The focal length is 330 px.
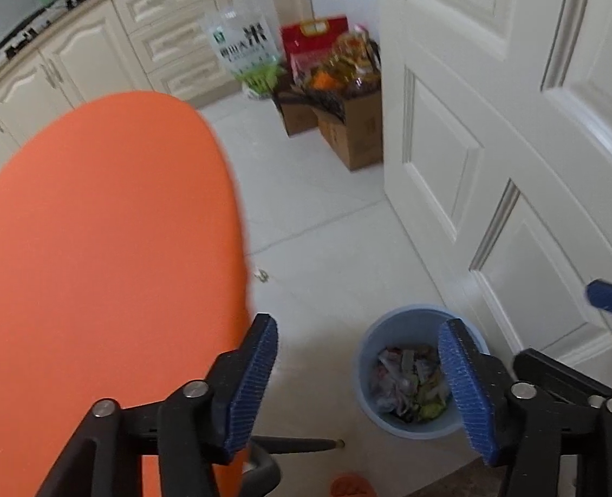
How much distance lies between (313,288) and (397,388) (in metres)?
0.396

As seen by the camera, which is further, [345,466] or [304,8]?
[304,8]

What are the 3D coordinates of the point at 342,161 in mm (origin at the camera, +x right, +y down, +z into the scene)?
(127, -318, 1222)

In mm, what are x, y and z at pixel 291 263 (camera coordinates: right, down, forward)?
(-46, 49, 1087)

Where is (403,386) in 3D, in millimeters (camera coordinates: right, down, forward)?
(226, 339, 764)

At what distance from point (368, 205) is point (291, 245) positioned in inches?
11.37

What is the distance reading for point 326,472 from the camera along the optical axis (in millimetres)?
772

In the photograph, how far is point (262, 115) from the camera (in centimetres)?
145.8

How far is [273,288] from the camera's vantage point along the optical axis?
105.7 centimetres

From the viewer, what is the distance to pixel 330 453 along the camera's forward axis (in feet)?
2.610

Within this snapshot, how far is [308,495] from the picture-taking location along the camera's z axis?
2.451 ft

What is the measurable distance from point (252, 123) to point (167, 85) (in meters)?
0.468

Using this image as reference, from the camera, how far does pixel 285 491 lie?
2.496 feet

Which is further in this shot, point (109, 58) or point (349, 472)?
point (109, 58)

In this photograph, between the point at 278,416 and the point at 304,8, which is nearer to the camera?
the point at 278,416

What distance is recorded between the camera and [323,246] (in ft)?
3.592

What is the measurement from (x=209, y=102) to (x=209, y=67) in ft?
0.617

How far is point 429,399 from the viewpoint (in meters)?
0.743

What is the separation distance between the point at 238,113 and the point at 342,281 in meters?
0.964

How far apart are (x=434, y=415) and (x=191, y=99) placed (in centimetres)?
160.5

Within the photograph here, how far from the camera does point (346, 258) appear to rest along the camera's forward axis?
3.478 ft
